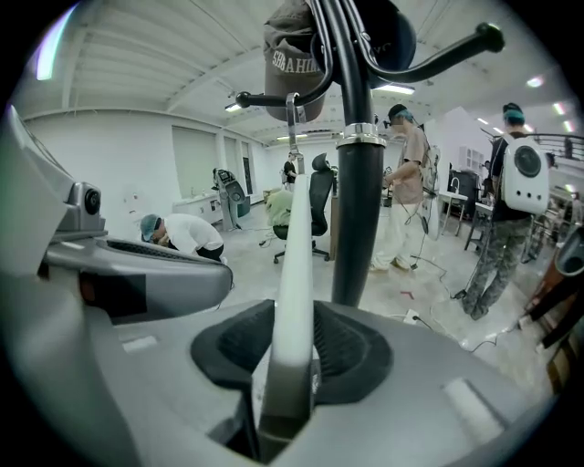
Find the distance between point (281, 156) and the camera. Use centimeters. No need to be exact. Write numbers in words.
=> Five hundred thirteen centimetres.
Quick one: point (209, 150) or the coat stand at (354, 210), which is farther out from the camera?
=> Point (209, 150).
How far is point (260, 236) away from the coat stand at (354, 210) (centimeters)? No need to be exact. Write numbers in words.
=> Two hundred forty-four centimetres.
